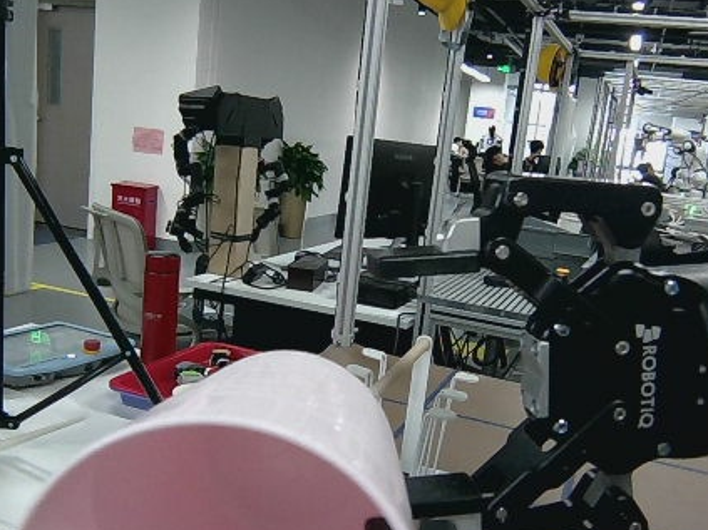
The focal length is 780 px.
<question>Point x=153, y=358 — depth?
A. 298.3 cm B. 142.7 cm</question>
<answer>B. 142.7 cm</answer>
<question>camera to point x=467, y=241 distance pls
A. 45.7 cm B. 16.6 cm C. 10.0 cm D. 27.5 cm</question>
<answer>D. 27.5 cm</answer>
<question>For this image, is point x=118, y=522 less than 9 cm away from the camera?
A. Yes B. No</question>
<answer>B. No</answer>
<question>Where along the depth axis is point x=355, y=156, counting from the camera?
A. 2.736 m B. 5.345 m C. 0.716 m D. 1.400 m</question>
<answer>D. 1.400 m</answer>
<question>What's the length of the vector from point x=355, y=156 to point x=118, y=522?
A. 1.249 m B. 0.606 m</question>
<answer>A. 1.249 m</answer>
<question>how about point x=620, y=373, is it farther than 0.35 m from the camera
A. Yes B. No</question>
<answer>B. No</answer>
